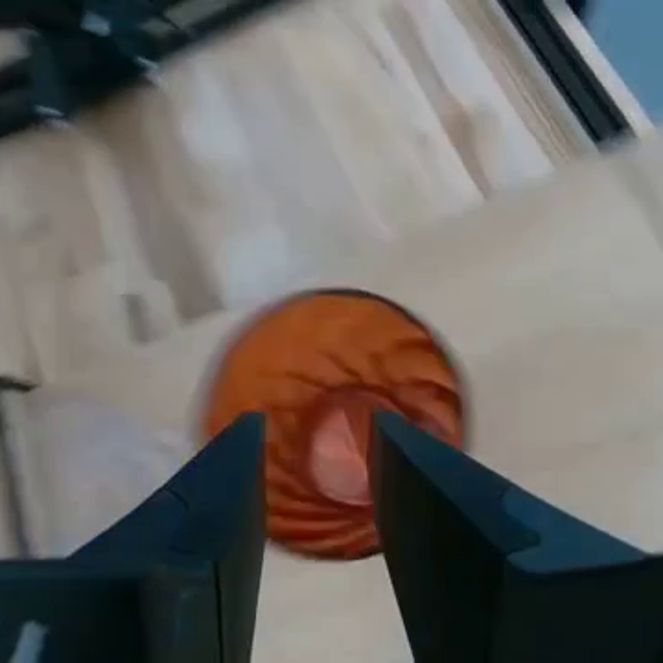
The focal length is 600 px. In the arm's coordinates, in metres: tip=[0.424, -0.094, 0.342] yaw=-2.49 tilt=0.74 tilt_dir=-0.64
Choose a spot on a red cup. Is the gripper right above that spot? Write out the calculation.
Red cup: pixel (334, 415)
Where the gripper would land: (400, 519)
Error right in the image ≈ -0.009 m
Error up in the image ≈ 0.022 m
Image right, in the arm's axes = (cos(yaw), sin(yaw)) = (cos(-2.49), sin(-2.49)) = (-0.795, -0.606)
Image up, in the arm's axes = (-sin(yaw), cos(yaw)) = (0.606, -0.795)
Move = error right · image right + error up · image up = -0.009 · (-0.795, -0.606) + 0.022 · (0.606, -0.795) = (0.020, -0.012) m
Target = tip + move = (0.424, -0.094) + (0.020, -0.012) = (0.444, -0.106) m
Distance to move = √(0.020² + (-0.012)²) = 0.023 m
Lined up (within 0.02 m)? 0.023 ≥ 0.02, so no
